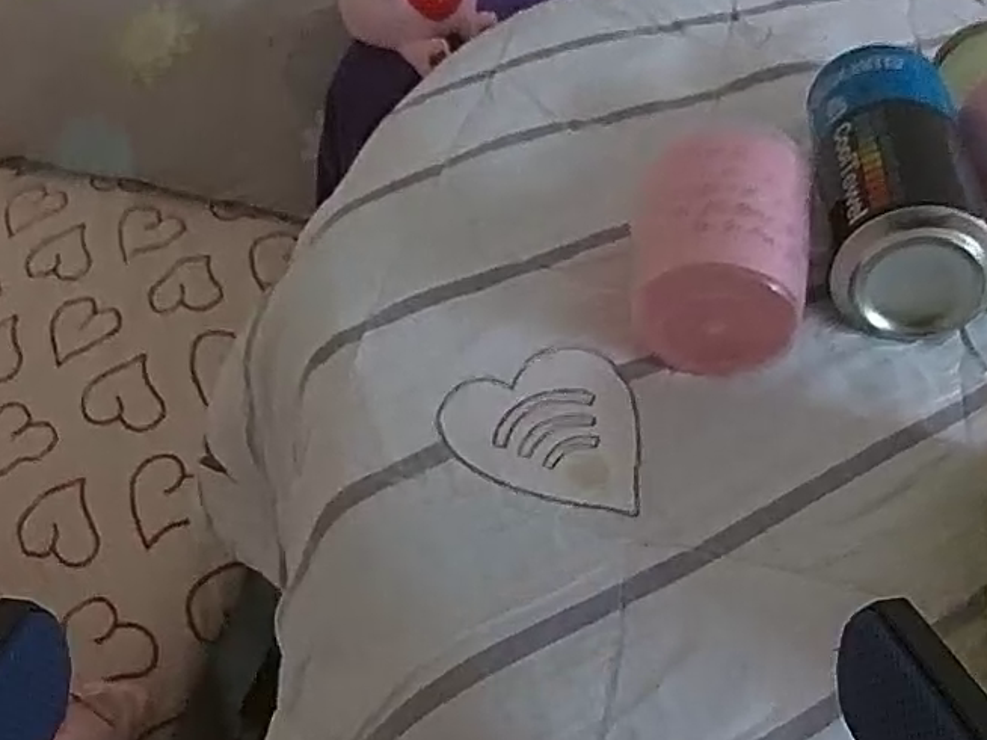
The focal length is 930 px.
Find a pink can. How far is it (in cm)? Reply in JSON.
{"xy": [723, 215], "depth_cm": 28.1}
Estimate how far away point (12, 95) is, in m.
1.084
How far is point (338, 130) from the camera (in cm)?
79.3
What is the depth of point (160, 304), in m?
0.937
